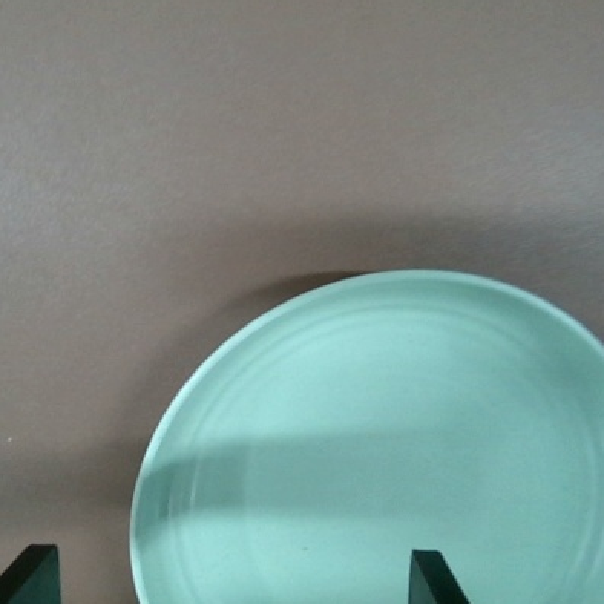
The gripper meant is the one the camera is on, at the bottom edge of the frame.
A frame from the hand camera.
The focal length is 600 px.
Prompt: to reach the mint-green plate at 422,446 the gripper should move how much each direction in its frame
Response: right 7.0 centimetres, up 2.1 centimetres, forward 7.4 centimetres

